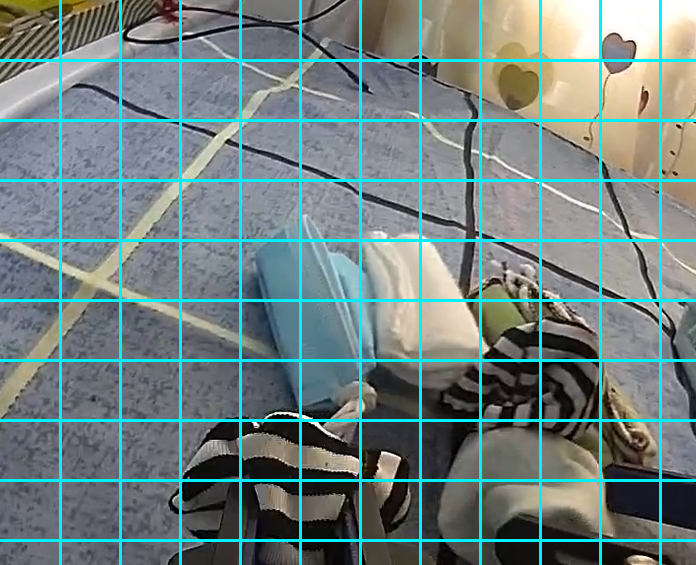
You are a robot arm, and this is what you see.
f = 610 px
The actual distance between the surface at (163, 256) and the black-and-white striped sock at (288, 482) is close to 18 cm.
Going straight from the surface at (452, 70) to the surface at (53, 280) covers 54 cm.
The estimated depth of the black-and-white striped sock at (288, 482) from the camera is 11 cm.
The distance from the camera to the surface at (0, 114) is 33 cm.
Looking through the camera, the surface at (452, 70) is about 65 cm away.
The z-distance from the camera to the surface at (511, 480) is 19 cm.
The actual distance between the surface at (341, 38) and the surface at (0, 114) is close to 42 cm.
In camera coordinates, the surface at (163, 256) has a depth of 26 cm.
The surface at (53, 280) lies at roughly 23 cm from the camera.
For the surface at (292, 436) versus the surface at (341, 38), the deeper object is the surface at (341, 38).
